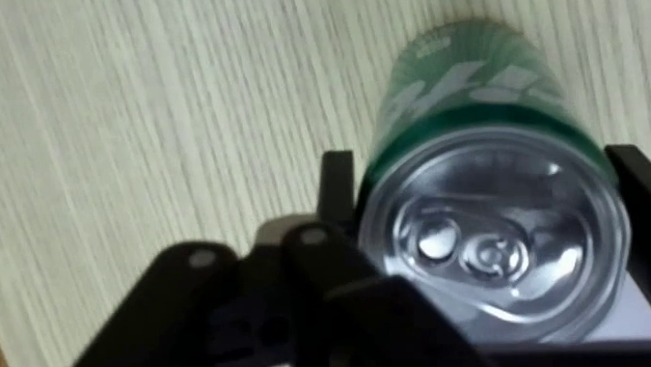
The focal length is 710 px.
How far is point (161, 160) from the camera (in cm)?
27.2
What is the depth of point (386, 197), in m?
0.143
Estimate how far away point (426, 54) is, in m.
0.203
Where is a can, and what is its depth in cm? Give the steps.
Position in the image: (496, 224)
Opposite edges: (372, 154), (627, 218)
Span in the image = sqrt((627 - 372)^2 + (218 - 154)^2) = 263 px
Real span ≈ 5.2 cm
Depth = focal length * real span / span in the image = 710 * 5.2 / 263 = 14.0 cm
